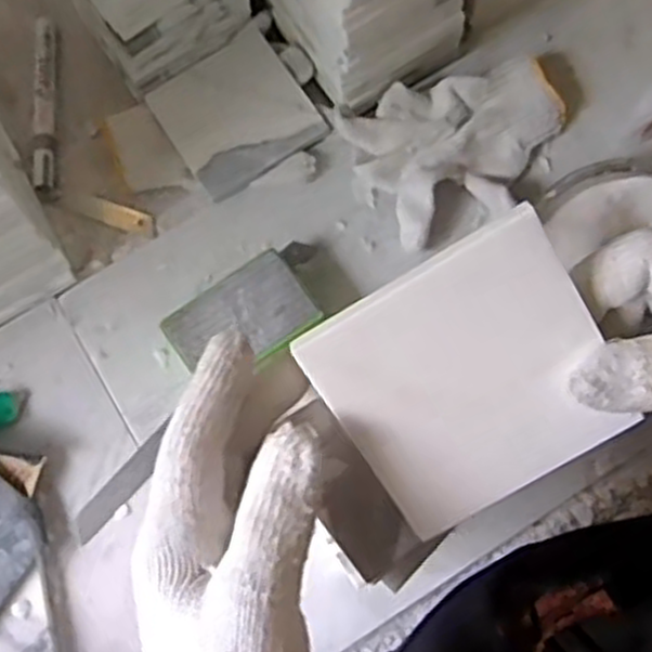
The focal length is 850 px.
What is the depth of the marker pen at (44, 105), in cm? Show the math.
Edge pixels: (47, 17), (42, 191)
Real size across the line of sight ≈ 13.4 cm
Size in the image = √((47 - 42)² + (191 - 17)²) = 174 px
Depth = focal length × real size / size in the image = 850 × 13.4 / 174 = 65.5 cm
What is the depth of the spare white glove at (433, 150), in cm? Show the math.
Edge pixels: (360, 187), (563, 99)
Real size across the line of sight ≈ 15.6 cm
Size in the image = √((563 - 360)² + (187 - 99)²) = 221 px
Depth = focal length × real size / size in the image = 850 × 15.6 / 221 = 60.0 cm
